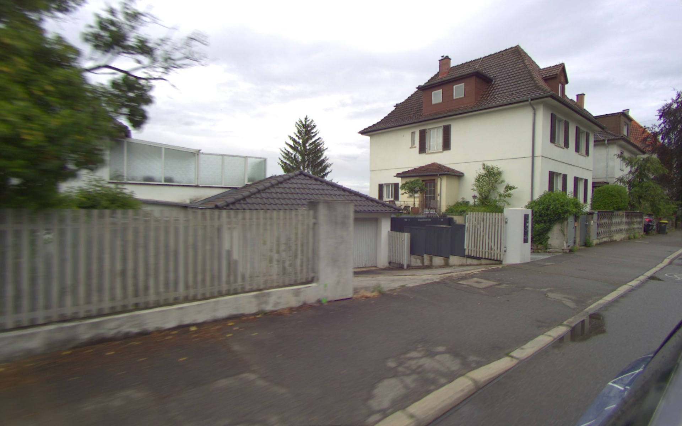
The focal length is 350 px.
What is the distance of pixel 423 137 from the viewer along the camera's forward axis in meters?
24.1

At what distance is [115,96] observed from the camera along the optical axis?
351 centimetres

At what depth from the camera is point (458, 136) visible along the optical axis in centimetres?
2220

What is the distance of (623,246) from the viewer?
13960mm

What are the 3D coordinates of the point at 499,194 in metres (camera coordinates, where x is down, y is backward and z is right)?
(-0.80, -20.15, 9.31)

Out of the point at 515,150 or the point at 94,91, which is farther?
the point at 515,150

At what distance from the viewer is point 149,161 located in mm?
15784

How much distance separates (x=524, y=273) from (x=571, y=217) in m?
6.00

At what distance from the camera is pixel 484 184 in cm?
2009

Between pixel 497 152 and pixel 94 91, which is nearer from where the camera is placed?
pixel 94 91

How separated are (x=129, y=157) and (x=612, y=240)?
72.3ft

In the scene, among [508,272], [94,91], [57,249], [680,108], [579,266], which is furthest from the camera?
[680,108]

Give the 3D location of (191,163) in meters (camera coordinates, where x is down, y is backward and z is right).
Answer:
(-2.09, -16.65, -6.86)

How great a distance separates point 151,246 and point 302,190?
30.8 ft

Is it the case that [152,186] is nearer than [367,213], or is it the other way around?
[367,213]

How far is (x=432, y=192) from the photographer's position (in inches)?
872

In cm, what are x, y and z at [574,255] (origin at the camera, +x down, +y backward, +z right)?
(147, -1153, 780)

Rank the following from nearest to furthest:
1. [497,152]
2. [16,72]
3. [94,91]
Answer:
[16,72]
[94,91]
[497,152]

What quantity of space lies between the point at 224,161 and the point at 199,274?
6360 mm

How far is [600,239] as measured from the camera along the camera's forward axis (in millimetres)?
14980

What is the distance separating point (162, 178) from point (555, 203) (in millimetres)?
16148

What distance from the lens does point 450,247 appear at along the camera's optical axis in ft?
39.5

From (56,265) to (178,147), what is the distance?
1435 centimetres
